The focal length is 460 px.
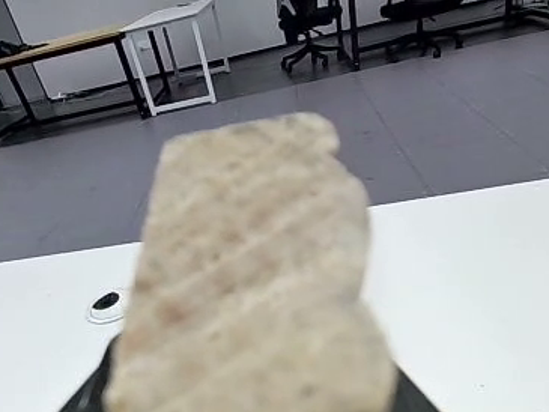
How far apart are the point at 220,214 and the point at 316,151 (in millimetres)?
22

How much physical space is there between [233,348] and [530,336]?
0.299 m

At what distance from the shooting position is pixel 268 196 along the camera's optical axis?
2.87 inches

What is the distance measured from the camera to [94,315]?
1.330 ft

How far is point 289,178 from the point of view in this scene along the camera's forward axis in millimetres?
76

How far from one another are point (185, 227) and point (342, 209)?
2.4 centimetres

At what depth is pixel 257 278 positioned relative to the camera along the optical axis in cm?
6.3

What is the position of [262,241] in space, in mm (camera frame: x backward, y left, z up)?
(-66, 2, -5)

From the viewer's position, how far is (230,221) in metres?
0.069

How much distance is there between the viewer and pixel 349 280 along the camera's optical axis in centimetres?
6.3

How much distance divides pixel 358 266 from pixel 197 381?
0.027m

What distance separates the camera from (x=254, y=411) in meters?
0.050

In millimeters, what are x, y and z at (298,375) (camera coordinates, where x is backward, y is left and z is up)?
(-53, -3, -20)

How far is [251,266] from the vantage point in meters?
0.064

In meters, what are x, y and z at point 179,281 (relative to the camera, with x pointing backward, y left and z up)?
(-0.064, 0.014, -0.011)

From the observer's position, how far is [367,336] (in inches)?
2.26
